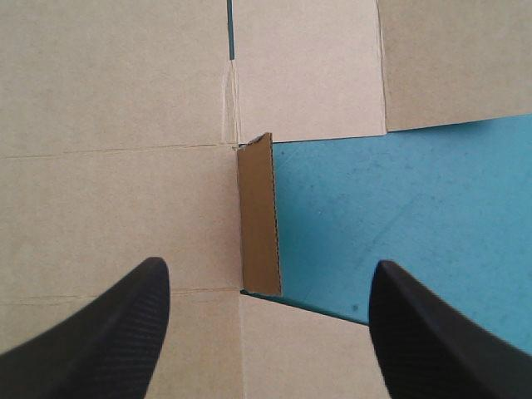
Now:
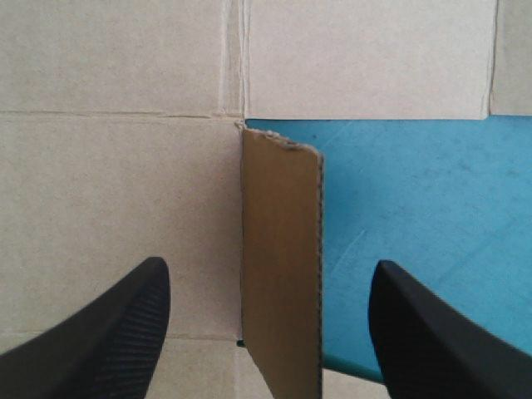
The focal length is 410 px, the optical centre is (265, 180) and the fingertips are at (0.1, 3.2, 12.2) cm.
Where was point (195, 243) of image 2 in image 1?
[210, 226]
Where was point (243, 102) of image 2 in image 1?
[237, 134]
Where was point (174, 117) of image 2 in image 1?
[195, 147]
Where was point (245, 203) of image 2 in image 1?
[241, 194]
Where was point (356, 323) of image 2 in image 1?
[320, 277]
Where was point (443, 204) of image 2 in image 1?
[368, 190]
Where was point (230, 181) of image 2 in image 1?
[231, 183]
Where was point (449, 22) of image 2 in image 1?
[355, 80]
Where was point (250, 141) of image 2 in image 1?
[241, 153]
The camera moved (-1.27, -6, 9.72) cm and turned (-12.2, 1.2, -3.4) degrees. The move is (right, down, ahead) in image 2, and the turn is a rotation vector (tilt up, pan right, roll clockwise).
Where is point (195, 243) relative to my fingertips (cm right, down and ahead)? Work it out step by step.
Match in image 1: (210, 226)
Lens distortion: small
Corrected for the turn = (210, 226) rotated by (12.2, -1.2, 3.4) degrees = (201, 135)
Shift in y = 135 - 243 = -108 px
Pixels from centre = 135 - 180 = -45 px
Depth = (focal length * move down - pixels from centre * move ahead) / shift = (410 * (-6) - (-45) * 9.72) / (-108) = (-2460 - (-437.4)) / (-108) = -2022.6 / (-108) = 18.7 cm
Right of the camera = (x - centre x) * depth / focal length = (195 - 265) * 18.7 / 410 = -3.2 cm
Down from the camera = (y - centre y) * depth / focal length = (243 - 180) * 18.7 / 410 = 2.9 cm
Offset = (right, down, depth) - fingertips = (-3.2, 2.9, 18.7) - (0.1, 3.2, 12.2) = (-3.3, -0.3, 6.5) cm
Is that point where the fingertips would close? no
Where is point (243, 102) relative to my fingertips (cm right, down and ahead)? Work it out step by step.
Match in image 1: (237, 134)
Lens distortion: small
Corrected for the turn = (237, 134) rotated by (12.2, -1.2, 3.4) degrees = (232, 40)
Shift in y = 40 - 102 = -62 px
Pixels from centre = 40 - 180 = -140 px
Depth = (focal length * move down - pixels from centre * move ahead) / shift = (410 * (-6) - (-140) * 9.72) / (-62) = (-2460 - (-1360.8)) / (-62) = -1099.2 / (-62) = 17.7 cm
Right of the camera = (x - centre x) * depth / focal length = (243 - 265) * 17.7 / 410 = -0.9 cm
Down from the camera = (y - centre y) * depth / focal length = (102 - 180) * 17.7 / 410 = -3.4 cm
Offset = (right, down, depth) - fingertips = (-0.9, -3.4, 17.7) - (0.1, 3.2, 12.2) = (-1.0, -6.6, 5.5) cm
Is that point where the fingertips would close? no
